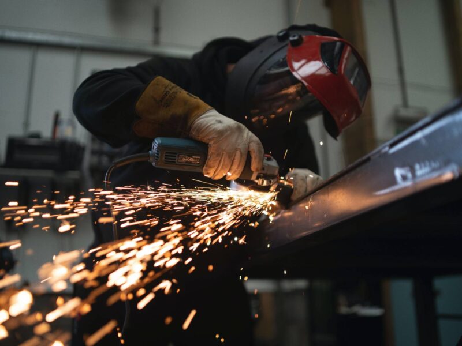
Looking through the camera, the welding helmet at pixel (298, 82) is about 1.26 meters away.
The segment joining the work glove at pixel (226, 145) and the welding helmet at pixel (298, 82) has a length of 0.28 meters.
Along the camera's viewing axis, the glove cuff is 1.11 meters out.
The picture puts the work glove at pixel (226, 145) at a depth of 1.08 meters.
